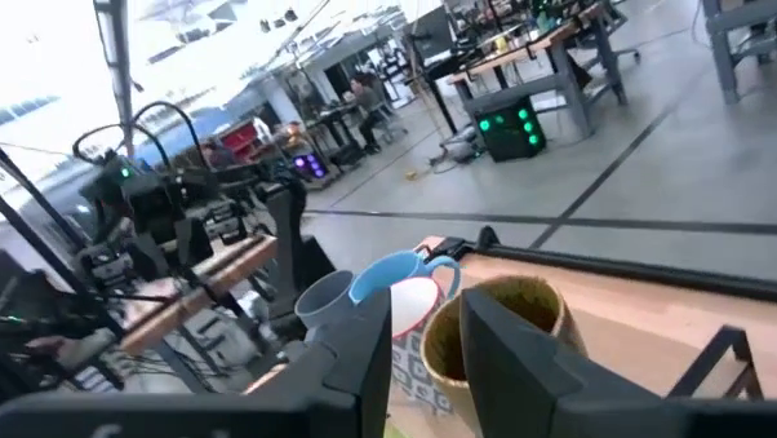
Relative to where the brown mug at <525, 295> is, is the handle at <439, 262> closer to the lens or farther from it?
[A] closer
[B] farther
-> [B]
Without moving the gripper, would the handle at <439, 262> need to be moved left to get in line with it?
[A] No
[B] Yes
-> [B]
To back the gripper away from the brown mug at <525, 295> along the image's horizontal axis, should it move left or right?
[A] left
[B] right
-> [A]
